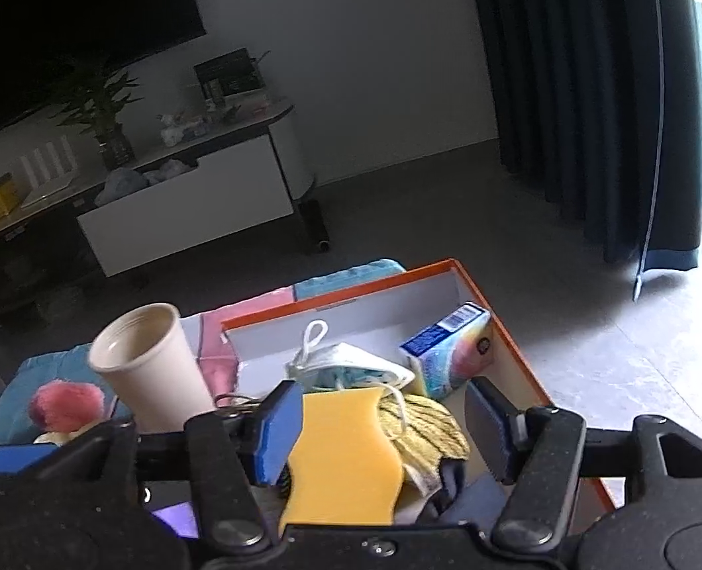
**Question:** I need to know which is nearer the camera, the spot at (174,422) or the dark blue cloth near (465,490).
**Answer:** the dark blue cloth near (465,490)

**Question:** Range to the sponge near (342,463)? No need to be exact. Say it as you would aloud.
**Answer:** twenty-seven centimetres

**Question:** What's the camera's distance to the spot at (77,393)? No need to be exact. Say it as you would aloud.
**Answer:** forty-three centimetres

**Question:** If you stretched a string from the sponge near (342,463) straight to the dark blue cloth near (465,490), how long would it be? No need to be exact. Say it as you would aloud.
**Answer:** seven centimetres

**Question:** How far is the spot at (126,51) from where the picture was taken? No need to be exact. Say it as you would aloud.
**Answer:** one hundred thirty-six centimetres

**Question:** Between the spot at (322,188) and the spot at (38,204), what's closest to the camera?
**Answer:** the spot at (38,204)

